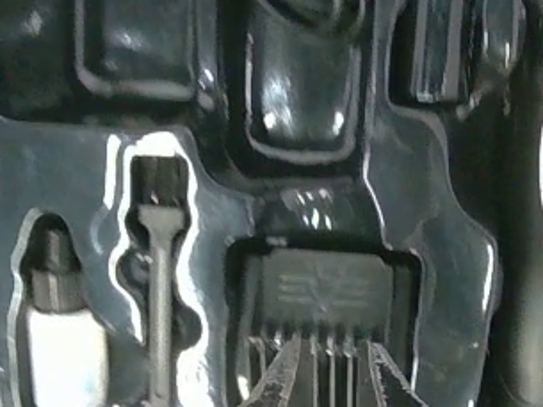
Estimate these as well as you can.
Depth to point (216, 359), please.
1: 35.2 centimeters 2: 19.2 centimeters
2
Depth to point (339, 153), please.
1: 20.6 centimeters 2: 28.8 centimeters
1
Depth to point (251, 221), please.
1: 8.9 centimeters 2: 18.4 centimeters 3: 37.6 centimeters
2
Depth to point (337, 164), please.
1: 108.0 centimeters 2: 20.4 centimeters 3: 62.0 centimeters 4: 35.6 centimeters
2
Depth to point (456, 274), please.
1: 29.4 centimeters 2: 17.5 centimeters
2
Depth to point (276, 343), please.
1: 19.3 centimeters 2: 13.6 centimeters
1
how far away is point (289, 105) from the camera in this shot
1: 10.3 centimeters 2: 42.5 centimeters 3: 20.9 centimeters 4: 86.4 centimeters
3
